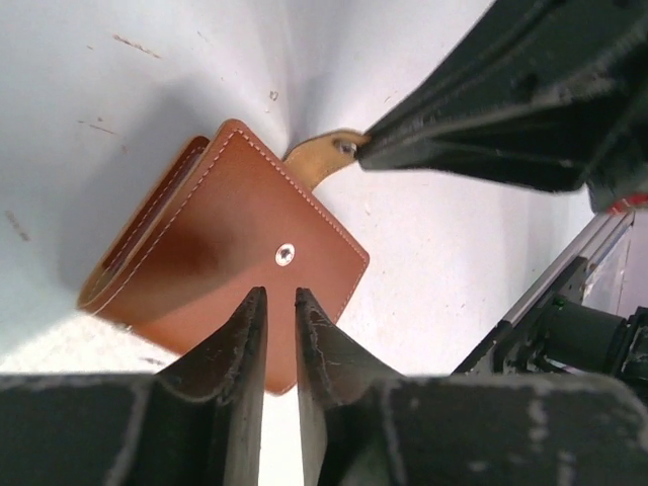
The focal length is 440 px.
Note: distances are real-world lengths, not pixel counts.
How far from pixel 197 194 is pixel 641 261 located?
755 millimetres

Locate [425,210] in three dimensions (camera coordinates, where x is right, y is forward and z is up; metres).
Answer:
(0.062, 0.277, 0.020)

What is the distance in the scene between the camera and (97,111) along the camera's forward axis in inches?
5.10

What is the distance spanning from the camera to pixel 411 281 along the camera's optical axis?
0.283m

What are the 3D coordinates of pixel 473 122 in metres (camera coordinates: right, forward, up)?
(0.045, 0.136, 0.037)

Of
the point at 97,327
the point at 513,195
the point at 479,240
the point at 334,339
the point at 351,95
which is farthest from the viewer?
the point at 513,195

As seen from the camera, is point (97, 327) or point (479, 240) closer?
point (97, 327)

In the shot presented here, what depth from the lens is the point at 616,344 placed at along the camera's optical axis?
41.3 cm

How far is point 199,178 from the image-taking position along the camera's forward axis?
0.444 ft

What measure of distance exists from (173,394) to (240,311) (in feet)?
0.257

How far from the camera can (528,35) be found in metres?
0.117

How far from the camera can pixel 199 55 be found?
150mm

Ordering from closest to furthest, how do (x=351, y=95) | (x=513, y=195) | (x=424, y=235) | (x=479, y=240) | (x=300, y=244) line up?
(x=300, y=244) → (x=351, y=95) → (x=424, y=235) → (x=479, y=240) → (x=513, y=195)

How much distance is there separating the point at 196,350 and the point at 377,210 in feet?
0.549

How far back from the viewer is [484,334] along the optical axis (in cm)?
38.7

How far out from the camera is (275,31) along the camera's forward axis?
170mm

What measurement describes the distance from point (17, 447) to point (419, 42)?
25.0 cm

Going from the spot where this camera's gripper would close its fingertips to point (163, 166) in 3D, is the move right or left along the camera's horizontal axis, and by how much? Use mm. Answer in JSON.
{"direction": "left", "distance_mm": 41}

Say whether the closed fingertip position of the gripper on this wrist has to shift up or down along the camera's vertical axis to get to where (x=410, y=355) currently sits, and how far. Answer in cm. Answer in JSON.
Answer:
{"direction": "down", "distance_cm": 5.9}

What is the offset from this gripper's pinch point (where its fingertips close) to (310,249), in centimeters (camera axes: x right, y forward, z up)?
(1.0, 2.5, 1.6)

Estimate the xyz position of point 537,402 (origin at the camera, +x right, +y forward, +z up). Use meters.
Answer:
(0.016, 0.033, -0.012)

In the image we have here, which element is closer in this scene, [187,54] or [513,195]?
[187,54]

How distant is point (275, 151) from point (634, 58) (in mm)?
120

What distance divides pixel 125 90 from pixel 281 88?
66 millimetres

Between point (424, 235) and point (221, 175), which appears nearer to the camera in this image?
point (221, 175)

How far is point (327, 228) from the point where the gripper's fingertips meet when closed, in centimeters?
3.9

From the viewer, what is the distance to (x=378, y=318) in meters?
0.266
